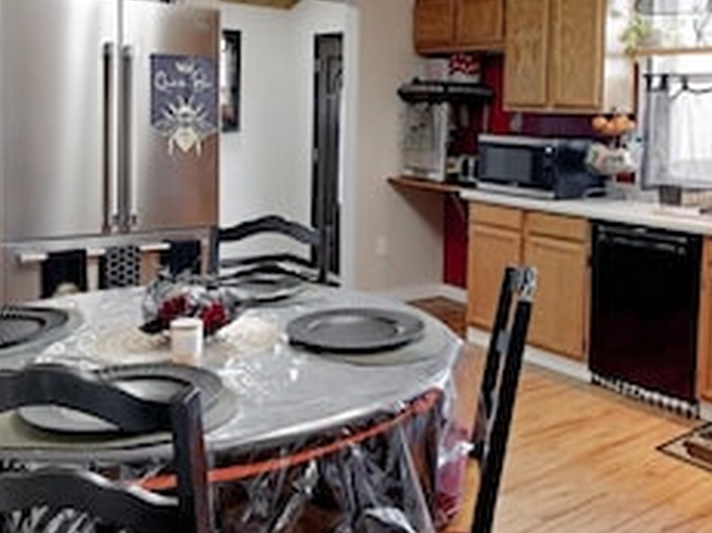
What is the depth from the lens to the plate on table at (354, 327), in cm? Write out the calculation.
Opposite edges: (285, 330), (423, 330)
Actual size across the view ≈ 33.0 cm
Apparent size = 423 - 285 = 138 px
Focal length ≈ 800 px
Distance = focal length × actual size / apparent size = 800 × 33.0 / 138 = 191.3 cm
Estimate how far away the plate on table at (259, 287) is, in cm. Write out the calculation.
Opposite edges: (221, 284), (309, 284)
Actual size across the view ≈ 25.9 cm
Apparent size = 309 - 221 = 88 px
Distance = focal length × actual size / apparent size = 800 × 25.9 / 88 = 235.5 cm
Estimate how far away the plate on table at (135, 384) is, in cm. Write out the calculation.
Opposite edges: (14, 414), (225, 388)
Actual size across the view ≈ 40.3 cm
Apparent size = √((225 - 14)² + (414 - 388)²) = 213 px
Distance = focal length × actual size / apparent size = 800 × 40.3 / 213 = 151.4 cm
